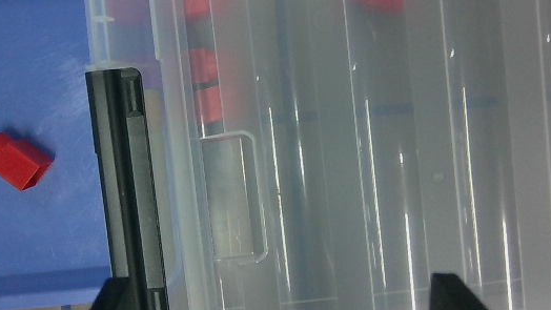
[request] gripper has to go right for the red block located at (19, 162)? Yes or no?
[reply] No
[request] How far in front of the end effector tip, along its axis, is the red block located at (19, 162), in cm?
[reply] 28.8
